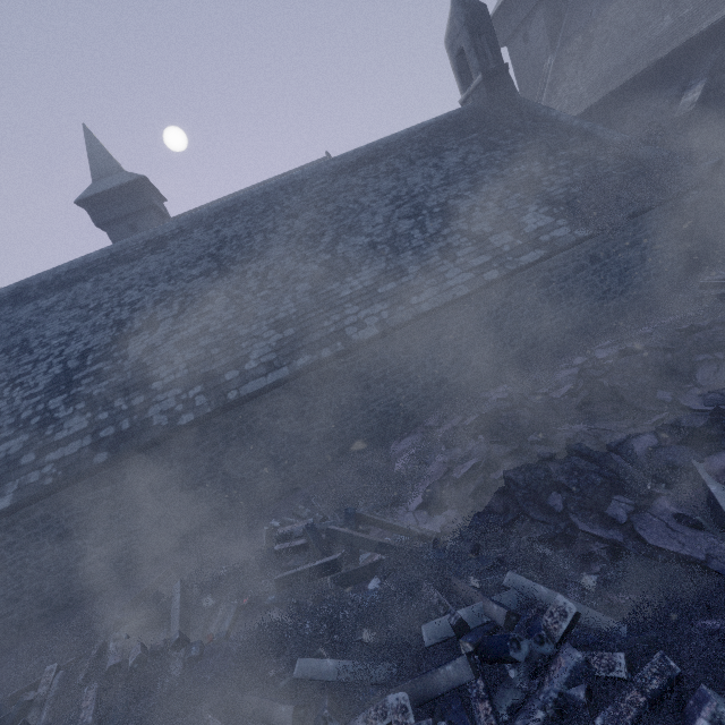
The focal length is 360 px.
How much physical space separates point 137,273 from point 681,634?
15.0 metres

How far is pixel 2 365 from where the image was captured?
10797 millimetres

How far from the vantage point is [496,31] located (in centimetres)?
2241

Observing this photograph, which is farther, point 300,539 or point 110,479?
point 110,479

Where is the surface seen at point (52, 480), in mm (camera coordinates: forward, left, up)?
(8102, 6924, -2646)

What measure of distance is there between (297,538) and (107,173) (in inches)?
1065

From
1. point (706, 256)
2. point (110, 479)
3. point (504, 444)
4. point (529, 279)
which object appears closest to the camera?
point (504, 444)

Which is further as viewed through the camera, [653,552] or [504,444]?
[504,444]

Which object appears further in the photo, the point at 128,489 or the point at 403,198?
the point at 403,198

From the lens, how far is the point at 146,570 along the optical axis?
885cm

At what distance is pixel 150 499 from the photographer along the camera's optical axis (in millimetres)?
8664

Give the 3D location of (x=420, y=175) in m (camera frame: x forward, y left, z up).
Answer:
(12.95, -2.08, 6.70)

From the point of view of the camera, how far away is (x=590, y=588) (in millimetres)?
3979

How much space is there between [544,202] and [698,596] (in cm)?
1083

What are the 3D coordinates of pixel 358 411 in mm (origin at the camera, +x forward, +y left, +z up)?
(9484, 104, -1289)

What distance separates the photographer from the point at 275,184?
14.3 m

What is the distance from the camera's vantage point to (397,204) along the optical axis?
12156 mm

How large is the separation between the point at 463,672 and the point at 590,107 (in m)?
21.5

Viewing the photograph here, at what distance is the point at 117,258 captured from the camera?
1323 cm

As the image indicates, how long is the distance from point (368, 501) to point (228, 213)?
11886 millimetres

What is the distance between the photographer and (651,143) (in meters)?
11.4

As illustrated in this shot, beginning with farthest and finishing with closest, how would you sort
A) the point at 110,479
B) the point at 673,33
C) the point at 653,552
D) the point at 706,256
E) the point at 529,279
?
the point at 673,33 > the point at 706,256 > the point at 529,279 > the point at 110,479 > the point at 653,552

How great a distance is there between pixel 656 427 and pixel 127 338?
12374mm
